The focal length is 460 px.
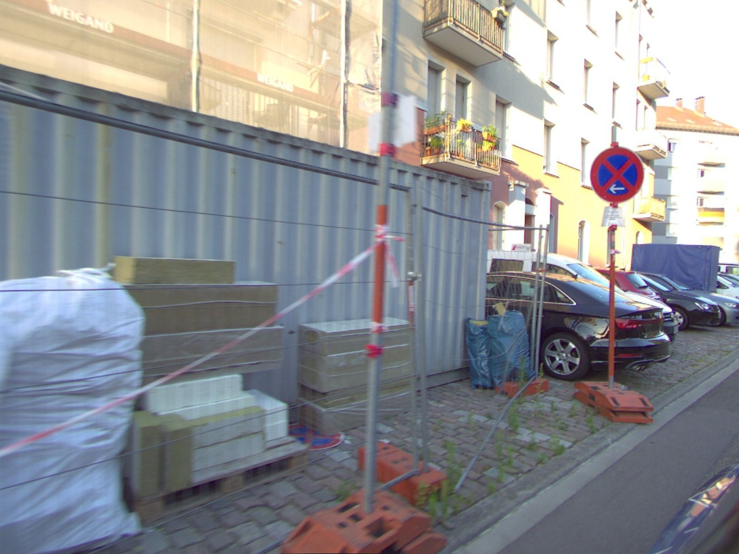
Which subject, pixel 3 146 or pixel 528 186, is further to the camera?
pixel 528 186

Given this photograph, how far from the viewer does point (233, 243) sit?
3696mm

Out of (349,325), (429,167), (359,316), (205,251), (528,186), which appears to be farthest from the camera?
(528,186)

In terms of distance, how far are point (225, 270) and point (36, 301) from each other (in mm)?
1269

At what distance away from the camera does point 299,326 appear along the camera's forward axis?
422 cm

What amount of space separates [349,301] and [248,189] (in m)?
1.53

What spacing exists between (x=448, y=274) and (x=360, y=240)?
1673mm

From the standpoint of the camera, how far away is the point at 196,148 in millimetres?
3461

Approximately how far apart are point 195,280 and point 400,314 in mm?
2704

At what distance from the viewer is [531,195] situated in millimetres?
17808

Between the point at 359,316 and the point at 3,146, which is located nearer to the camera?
the point at 3,146

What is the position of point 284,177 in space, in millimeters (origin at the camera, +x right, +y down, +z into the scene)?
(-756, -851, 4019)

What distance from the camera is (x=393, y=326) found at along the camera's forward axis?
4.50 meters

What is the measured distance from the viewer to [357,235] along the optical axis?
4687 mm

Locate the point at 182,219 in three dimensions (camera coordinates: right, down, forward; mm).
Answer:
(-1416, -422, 3380)

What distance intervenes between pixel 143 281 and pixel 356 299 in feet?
7.57

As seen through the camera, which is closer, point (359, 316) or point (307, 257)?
point (307, 257)

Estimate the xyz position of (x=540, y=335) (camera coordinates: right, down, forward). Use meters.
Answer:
(2.40, 0.79, 6.70)

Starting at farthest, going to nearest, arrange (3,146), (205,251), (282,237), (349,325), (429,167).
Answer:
1. (429,167)
2. (349,325)
3. (282,237)
4. (205,251)
5. (3,146)

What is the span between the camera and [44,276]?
2.34 metres

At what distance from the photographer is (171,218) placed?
131 inches

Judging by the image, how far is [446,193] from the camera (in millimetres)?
5699

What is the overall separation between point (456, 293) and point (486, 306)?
731 millimetres
